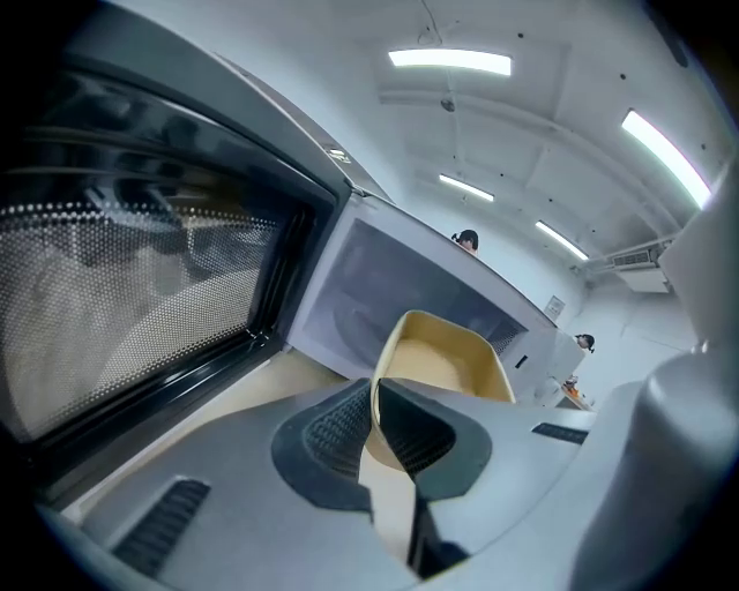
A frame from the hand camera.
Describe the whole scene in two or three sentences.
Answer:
A wide-angle view looks past a grey gripper with dark, textured fingertips that pinch the edge of a tan container at the opening of a microwave. The microwave door is swung open on the left, showing its perforated window. Behind it is a white room with bright strip lights on the ceiling, a wall-mounted unit and two dark-haired people partly in view.
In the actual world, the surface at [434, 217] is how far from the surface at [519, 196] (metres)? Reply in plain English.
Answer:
Close to 2.153 m.
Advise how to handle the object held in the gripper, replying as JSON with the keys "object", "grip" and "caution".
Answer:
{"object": "tan open-topped container", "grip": "pinch one wall at the rim between the two fingertips", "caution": "keep it level and avoid squeezing hard enough to bend the thin wall"}
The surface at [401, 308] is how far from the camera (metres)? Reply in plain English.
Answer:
0.220 m or so.
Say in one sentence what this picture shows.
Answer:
A gripper is holding the rim of a tan, open-topped container in front of an open microwave in a brightly lit white room.
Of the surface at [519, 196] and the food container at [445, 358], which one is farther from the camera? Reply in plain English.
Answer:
It would be the surface at [519, 196].
